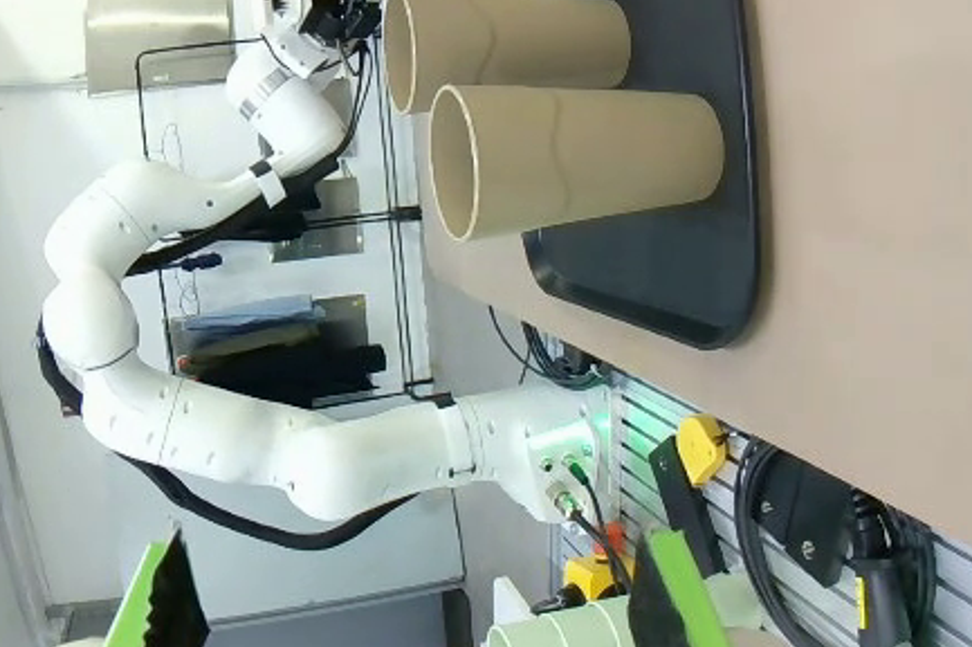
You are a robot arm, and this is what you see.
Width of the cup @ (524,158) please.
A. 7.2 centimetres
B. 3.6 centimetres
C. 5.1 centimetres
A
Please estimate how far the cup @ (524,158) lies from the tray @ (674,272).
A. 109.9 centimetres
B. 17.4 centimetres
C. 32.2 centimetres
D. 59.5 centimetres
B
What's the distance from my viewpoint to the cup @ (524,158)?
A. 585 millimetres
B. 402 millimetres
B
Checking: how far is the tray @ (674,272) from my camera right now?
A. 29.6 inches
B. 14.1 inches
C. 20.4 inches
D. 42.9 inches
C
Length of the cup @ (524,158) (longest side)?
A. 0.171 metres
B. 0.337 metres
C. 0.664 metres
A
